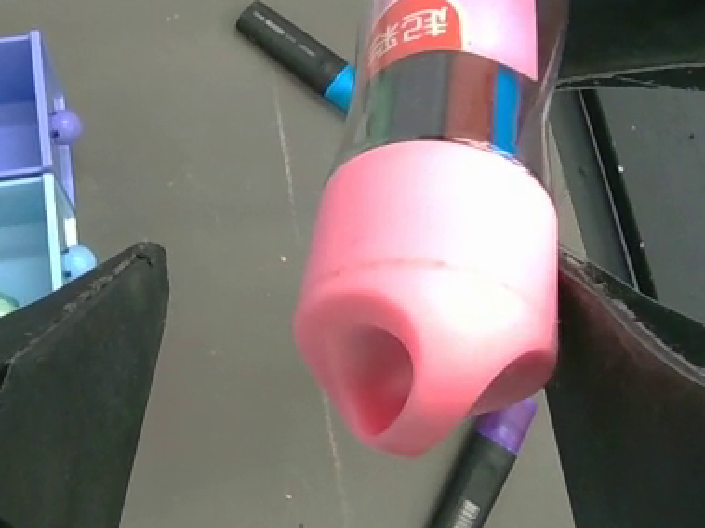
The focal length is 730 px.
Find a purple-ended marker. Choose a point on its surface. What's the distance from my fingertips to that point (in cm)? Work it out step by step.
Where the fingertips would meet: pixel (343, 260), depth ≈ 14.9 cm
Purple-ended marker: pixel (484, 463), depth ≈ 40.1 cm
Ahead = object depth − fingertip depth = 40.1 − 14.9 = 25.2 cm
Right of the fingertips ≈ 8.0 cm
Down from the fingertips ≈ 14.5 cm
Distance = √(ahead² + right² + down²) = √(25.2² + 8.0² + 14.5²) = 30.2 cm
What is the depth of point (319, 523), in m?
0.39
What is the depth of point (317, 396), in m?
0.41
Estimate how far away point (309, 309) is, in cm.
11.2
